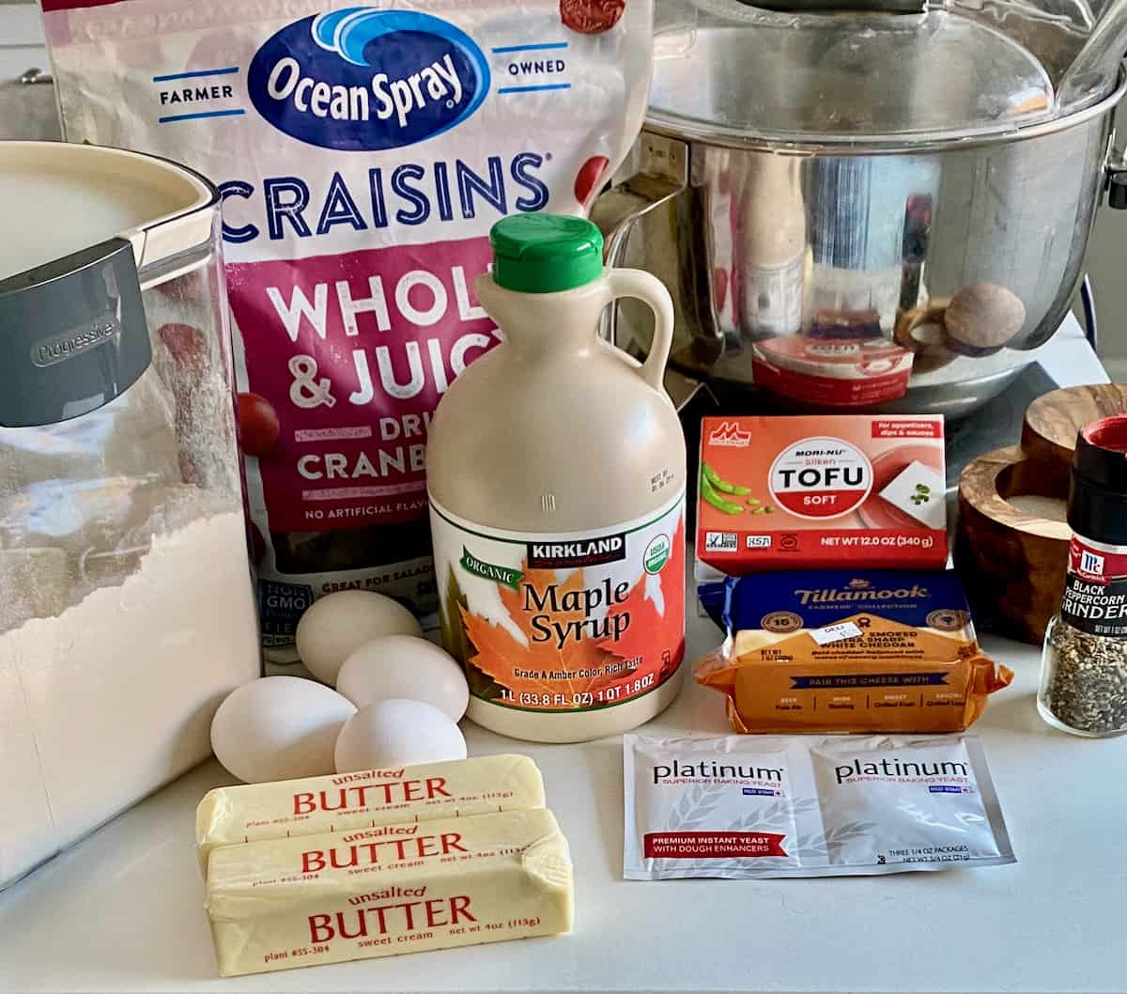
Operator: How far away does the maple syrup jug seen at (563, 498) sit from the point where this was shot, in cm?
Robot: That's 80.0cm.
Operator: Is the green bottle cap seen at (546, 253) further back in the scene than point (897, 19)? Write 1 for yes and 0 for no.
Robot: 0
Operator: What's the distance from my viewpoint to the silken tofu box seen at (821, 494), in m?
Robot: I'd estimate 0.913m.
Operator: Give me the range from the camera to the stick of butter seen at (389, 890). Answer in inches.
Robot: Close to 29.2in.
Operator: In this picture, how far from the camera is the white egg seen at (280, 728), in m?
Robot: Somewhere near 0.815m.
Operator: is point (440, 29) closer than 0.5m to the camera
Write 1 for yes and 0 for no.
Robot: 0
